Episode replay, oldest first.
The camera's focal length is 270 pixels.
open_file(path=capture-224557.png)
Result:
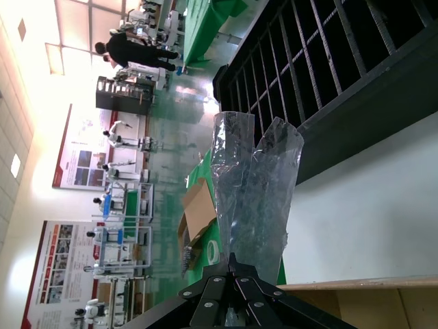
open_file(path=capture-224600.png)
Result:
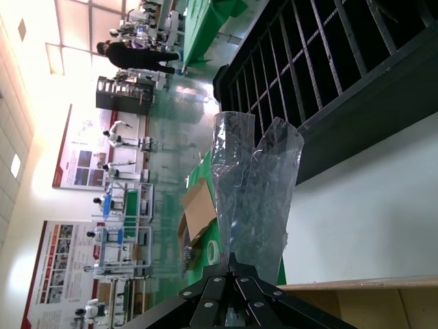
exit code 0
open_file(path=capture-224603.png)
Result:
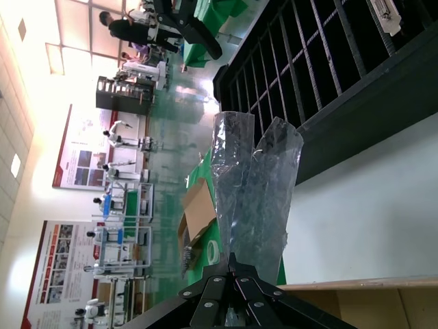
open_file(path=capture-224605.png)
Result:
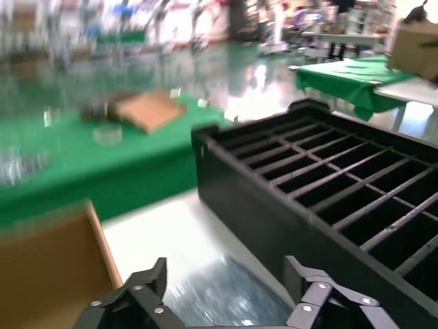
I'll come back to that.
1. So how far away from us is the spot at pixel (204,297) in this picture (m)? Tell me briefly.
It's roughly 0.39 meters from the lens.
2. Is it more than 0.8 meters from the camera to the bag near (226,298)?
no
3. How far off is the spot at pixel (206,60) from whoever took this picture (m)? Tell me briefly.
It's 6.05 meters away.
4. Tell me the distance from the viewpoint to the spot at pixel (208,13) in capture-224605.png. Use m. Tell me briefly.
I'd say 6.92 meters.
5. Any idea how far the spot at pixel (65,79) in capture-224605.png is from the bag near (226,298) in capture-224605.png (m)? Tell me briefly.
roughly 5.76 meters
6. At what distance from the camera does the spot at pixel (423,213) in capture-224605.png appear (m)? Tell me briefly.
The depth is 0.35 meters.
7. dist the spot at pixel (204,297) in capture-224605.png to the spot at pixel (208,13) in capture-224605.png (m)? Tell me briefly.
7.70 meters
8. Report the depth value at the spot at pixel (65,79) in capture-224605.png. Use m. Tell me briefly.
Its depth is about 5.04 meters.
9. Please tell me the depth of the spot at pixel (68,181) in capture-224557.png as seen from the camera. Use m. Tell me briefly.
7.24 meters, roughly.
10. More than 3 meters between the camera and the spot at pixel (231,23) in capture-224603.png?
no
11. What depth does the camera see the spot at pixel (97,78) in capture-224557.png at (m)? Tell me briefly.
That's 8.03 meters.
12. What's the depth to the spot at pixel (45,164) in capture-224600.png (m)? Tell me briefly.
Depth: 7.22 meters.
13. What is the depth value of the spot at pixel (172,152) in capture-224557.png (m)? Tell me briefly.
Around 5.41 meters.
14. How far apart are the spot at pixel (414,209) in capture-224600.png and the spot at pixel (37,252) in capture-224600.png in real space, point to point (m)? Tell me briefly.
Approximately 8.01 meters.
